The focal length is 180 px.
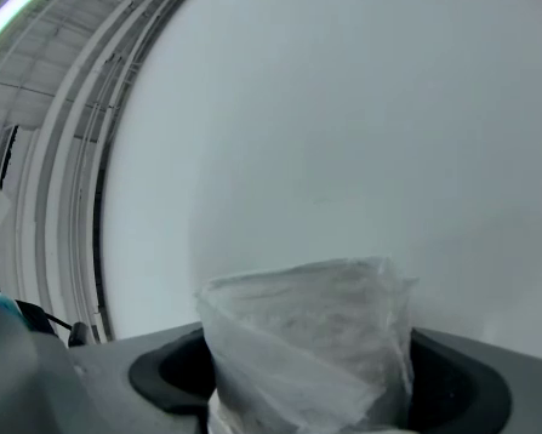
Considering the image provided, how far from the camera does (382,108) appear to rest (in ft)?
0.514

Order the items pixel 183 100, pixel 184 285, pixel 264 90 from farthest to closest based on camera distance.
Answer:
1. pixel 183 100
2. pixel 184 285
3. pixel 264 90

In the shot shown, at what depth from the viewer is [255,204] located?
9.26 inches

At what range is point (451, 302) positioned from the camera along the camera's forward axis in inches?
3.92

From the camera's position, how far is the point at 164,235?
0.379 metres

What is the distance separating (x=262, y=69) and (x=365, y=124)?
0.215m

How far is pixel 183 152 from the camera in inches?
14.44

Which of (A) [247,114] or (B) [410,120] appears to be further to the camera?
(A) [247,114]

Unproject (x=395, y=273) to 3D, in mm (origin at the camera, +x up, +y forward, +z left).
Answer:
(-49, 133, -110)

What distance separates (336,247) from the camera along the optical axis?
0.169m

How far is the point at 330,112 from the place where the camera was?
0.191m

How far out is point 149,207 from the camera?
1.458 feet

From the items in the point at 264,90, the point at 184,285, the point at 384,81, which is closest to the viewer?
the point at 384,81

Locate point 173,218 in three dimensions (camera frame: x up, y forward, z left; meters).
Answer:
(-0.001, 0.356, 0.192)

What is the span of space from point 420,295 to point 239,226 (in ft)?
0.728

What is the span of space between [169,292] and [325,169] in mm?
382

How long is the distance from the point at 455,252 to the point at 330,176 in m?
0.141

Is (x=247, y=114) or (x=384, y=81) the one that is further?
(x=247, y=114)

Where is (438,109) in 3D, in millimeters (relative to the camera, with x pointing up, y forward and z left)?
(115, 124, -158)

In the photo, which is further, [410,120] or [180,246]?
[180,246]

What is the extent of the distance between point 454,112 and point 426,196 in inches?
3.90

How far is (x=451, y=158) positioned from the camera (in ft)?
0.377

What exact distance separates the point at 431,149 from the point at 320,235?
139mm
